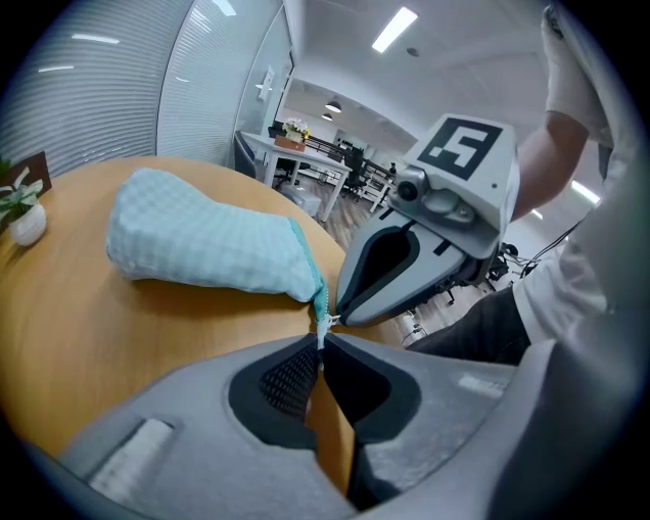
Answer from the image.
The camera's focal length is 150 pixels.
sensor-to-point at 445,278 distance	0.087 meters
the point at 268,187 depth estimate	0.316 meters
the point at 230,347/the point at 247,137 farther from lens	The point at 247,137
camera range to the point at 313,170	3.732 meters
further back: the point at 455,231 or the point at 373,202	The point at 373,202
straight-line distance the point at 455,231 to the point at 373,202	4.645 meters
